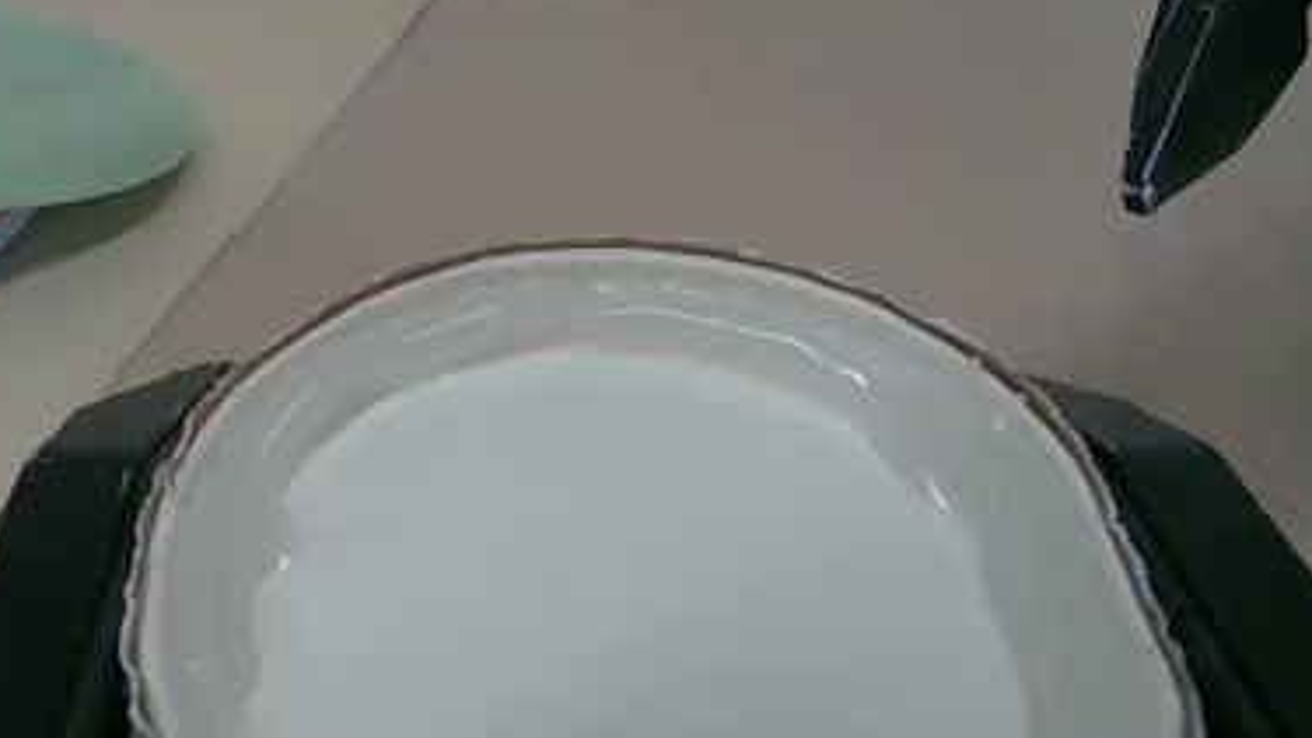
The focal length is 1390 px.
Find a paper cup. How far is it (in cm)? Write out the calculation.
Location: (662, 704)
Endpoints: (130, 691), (1194, 701)
Apparent span = sqrt((1194 - 130)^2 + (701 - 691)^2) = 1064 px
Physical span: about 4.7 cm
Depth = focal length * physical span / apparent span = 1390 * 4.7 / 1064 = 6.1 cm
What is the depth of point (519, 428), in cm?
7.4
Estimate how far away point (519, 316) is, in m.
0.077
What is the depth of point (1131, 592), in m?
0.063
